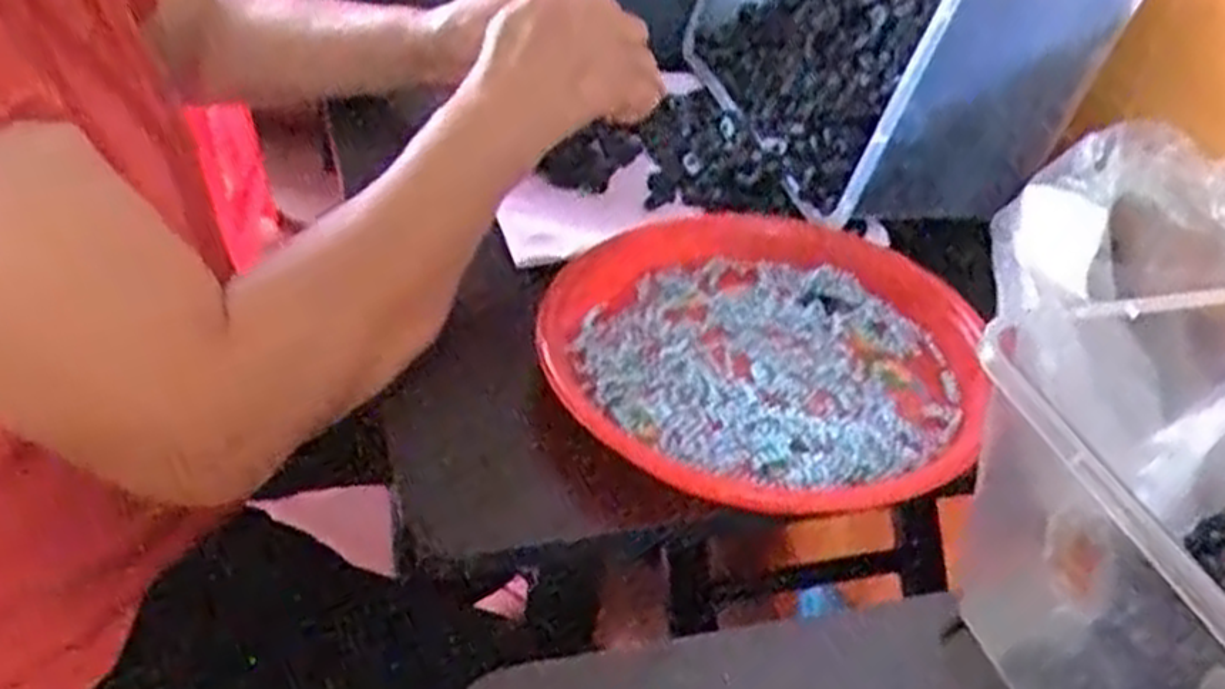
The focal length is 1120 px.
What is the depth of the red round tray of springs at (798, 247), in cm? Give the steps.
Edges: (535, 322), (987, 403)
True size: about 25.2 cm
Size in pixels = sqrt((987 - 535)^2 + (403 - 322)^2) = 459 px
Distance from the camera = focal length * true size / size in pixels = 1120 * 25.2 / 459 = 61.5 cm
